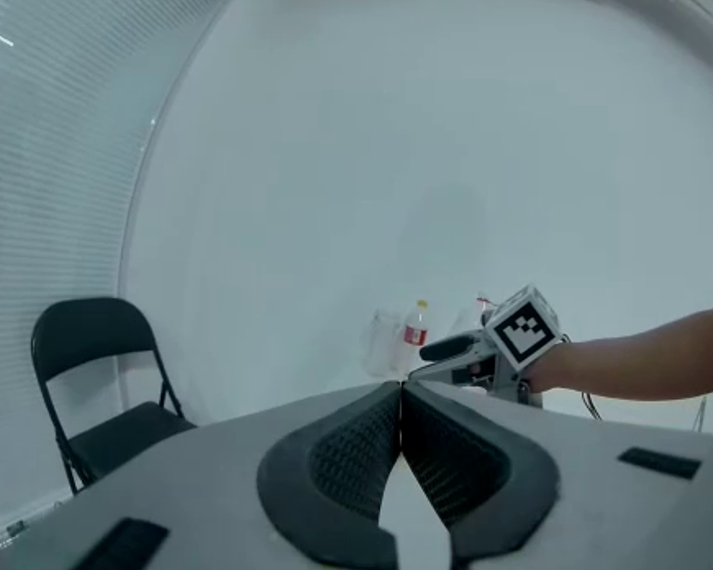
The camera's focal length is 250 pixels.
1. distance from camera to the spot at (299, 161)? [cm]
83.6
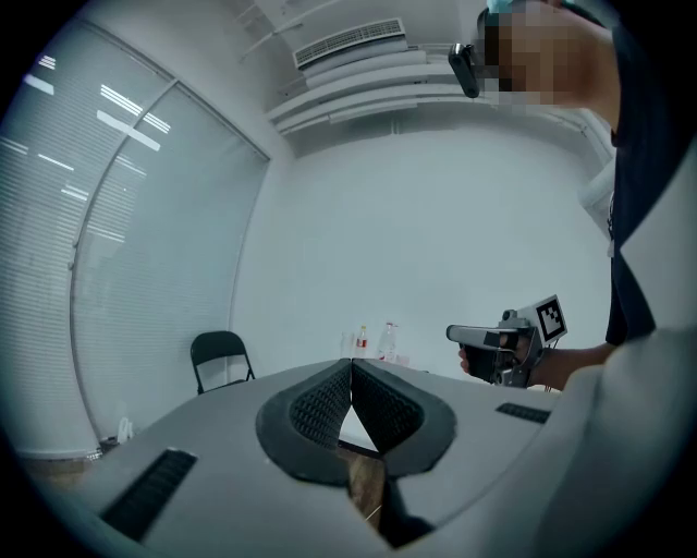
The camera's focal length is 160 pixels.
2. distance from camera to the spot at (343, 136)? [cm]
149.2
